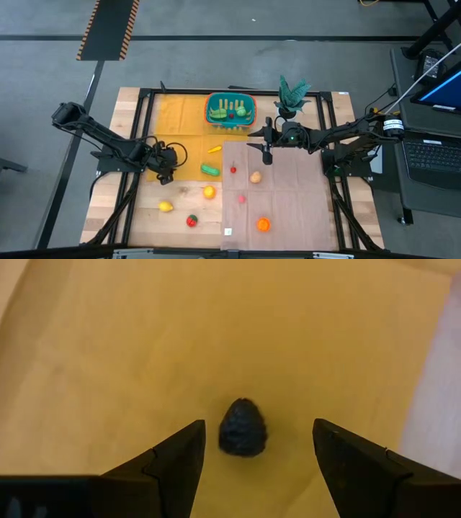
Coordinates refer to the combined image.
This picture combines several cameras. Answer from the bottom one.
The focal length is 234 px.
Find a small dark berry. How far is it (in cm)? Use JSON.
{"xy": [242, 428], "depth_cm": 10.8}
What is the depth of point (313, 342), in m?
0.123
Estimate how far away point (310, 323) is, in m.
0.124
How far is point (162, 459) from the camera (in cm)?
6.6
